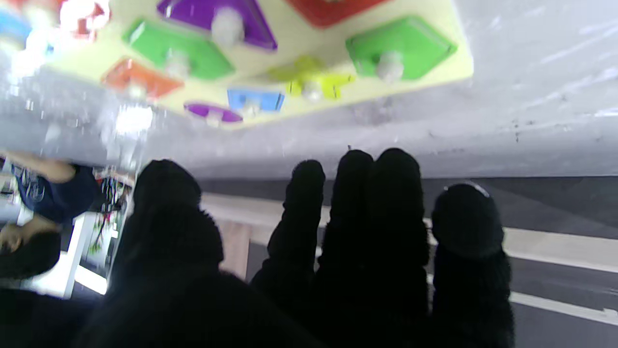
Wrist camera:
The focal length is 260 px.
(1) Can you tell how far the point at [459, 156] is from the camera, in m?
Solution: 0.304 m
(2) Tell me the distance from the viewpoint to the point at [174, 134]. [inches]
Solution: 13.3 in
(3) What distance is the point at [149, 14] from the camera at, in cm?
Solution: 12.0 cm
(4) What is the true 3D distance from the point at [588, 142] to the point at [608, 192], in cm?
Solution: 17.8 cm
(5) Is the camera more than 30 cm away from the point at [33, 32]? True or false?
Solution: false
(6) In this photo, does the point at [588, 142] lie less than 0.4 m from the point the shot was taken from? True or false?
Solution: true
